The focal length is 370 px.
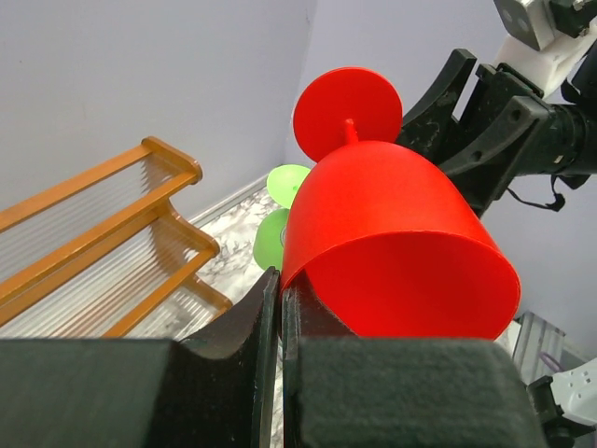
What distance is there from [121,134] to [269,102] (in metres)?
0.381

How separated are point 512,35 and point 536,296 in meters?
0.760

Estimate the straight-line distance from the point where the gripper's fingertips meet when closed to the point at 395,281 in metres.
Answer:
0.062

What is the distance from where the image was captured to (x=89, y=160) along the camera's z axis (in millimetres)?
560

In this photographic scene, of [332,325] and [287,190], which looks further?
[287,190]

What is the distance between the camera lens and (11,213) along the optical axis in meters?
0.406

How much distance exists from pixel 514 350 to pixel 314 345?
2.982 feet

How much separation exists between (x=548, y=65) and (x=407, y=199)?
0.195 meters

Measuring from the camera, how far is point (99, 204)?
0.498m

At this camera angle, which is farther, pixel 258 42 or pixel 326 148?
pixel 258 42

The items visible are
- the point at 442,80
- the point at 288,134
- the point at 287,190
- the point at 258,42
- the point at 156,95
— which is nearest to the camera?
the point at 442,80

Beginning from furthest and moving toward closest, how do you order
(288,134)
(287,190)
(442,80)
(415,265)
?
1. (288,134)
2. (287,190)
3. (442,80)
4. (415,265)

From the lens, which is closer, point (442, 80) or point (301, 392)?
point (301, 392)

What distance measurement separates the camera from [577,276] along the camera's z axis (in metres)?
0.761

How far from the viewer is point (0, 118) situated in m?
0.434

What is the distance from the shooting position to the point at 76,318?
24.13 inches

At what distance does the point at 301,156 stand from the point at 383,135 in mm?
802

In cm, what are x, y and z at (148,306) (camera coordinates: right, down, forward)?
(-21.4, 10.8, 50.8)

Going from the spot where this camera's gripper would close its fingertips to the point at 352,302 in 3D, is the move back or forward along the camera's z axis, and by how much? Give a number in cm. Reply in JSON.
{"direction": "forward", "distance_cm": 3.1}

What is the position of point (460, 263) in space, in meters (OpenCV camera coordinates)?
(0.068, 0.015, 0.157)

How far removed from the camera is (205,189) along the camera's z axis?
2.780 feet

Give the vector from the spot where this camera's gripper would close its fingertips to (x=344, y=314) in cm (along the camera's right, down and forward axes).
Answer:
(2.8, 2.3, 2.8)

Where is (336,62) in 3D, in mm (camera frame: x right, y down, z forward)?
(79, -385, 839)

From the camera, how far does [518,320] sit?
2.811 feet

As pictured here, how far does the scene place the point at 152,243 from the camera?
68.9cm

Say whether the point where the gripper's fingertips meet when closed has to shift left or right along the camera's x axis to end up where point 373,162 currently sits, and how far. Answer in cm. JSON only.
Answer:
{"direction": "right", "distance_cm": 3.6}
